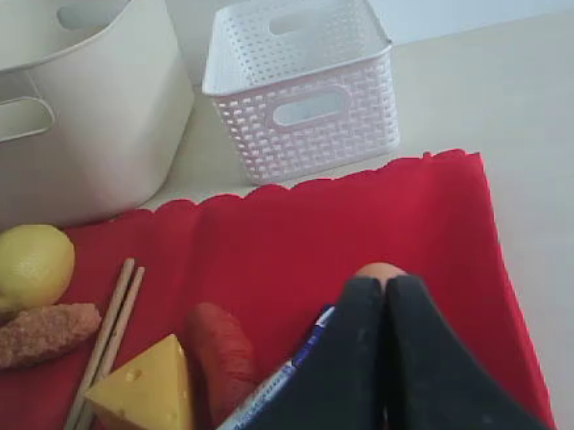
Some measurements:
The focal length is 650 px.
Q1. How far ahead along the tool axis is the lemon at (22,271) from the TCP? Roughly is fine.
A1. 257 mm

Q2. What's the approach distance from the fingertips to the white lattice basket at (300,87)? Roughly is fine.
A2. 354 mm

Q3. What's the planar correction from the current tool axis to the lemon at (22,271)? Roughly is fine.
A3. 219 mm left, then 144 mm down

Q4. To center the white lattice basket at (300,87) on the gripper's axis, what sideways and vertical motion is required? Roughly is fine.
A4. 52 mm left, then 52 mm down

